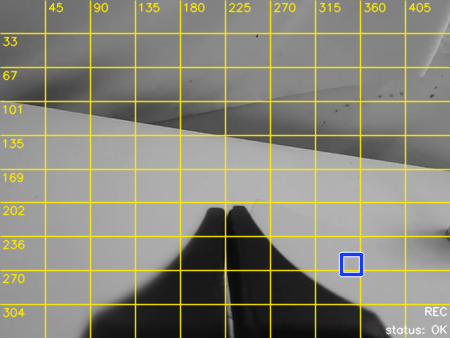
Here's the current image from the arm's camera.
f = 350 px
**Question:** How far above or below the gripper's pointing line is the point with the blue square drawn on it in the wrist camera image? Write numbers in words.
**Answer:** Two hundred thirty-six millimetres down.

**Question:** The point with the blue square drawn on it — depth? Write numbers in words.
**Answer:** Four hundred seventy-four millimetres.

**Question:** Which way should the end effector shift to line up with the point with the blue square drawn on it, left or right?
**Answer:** Right.

